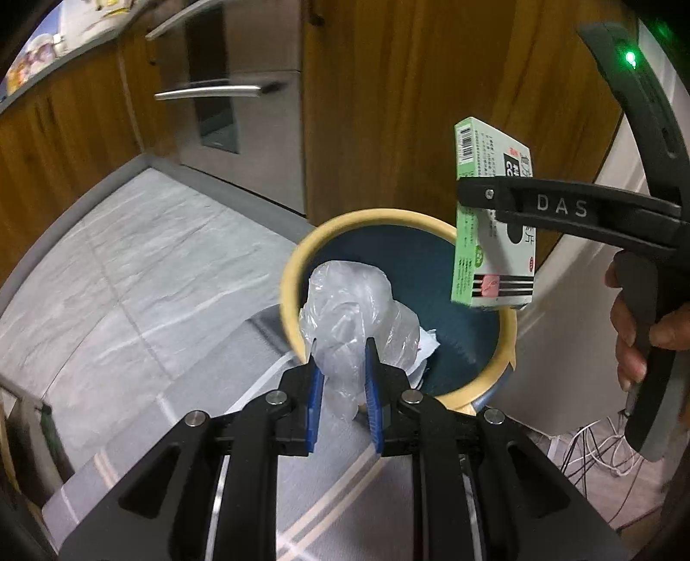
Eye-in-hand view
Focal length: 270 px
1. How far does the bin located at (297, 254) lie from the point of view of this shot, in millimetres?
287 millimetres.
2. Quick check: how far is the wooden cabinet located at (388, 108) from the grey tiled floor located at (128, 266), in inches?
31.2 inches.
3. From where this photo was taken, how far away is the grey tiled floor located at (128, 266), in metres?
0.608 metres.
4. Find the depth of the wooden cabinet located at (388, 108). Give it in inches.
11.8 inches.
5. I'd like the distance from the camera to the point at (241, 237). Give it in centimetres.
68.5 centimetres.
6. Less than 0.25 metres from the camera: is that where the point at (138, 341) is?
No.
